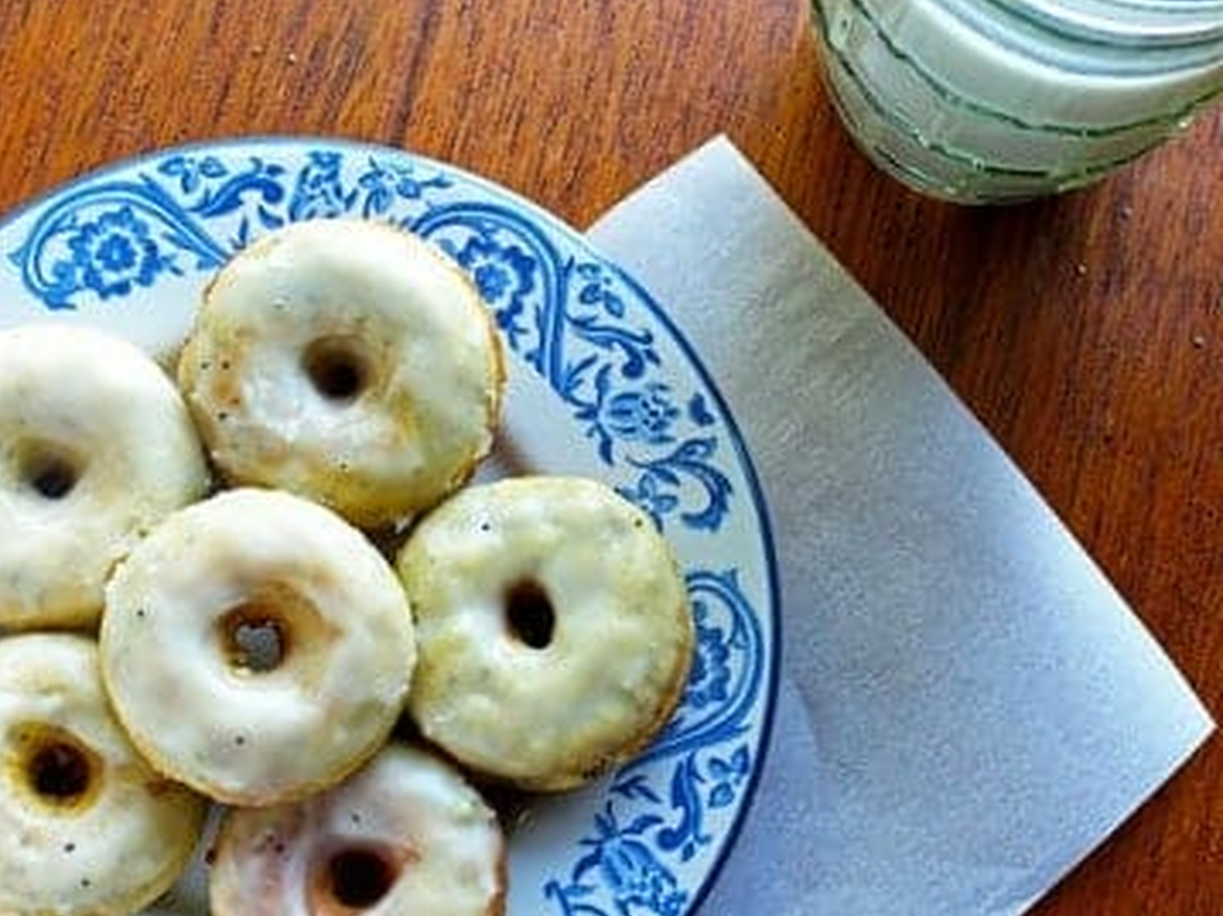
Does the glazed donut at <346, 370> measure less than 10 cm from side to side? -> Yes.
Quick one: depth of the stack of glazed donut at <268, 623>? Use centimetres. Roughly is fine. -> About 68 cm.
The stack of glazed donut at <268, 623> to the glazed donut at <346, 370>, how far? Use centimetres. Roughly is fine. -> About 5 cm.
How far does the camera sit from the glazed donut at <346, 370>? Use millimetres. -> About 684 mm.
